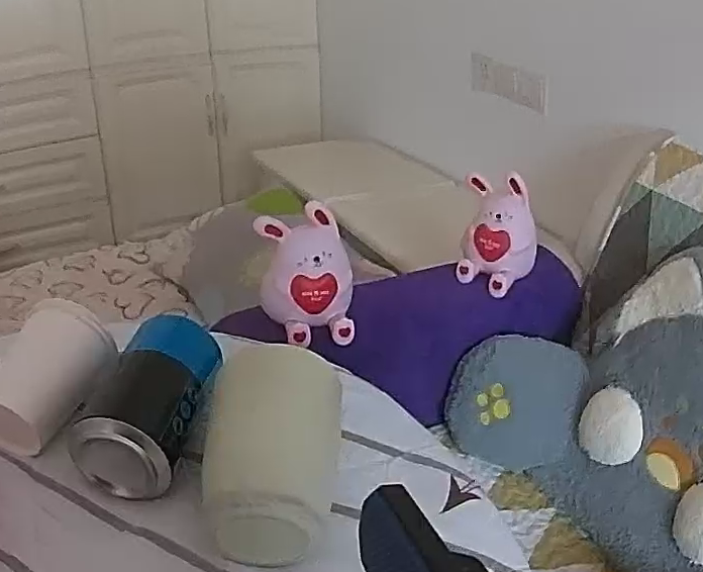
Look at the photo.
Give the depth of the point at x=71, y=330 relative to the camera. (in cm)
Looks like 38 cm.
Give the depth of the point at x=317, y=442 relative to the camera. (in cm)
Looks like 31 cm.
Give the depth of the point at x=649, y=442 relative to the camera. (in cm)
Looks like 65 cm.
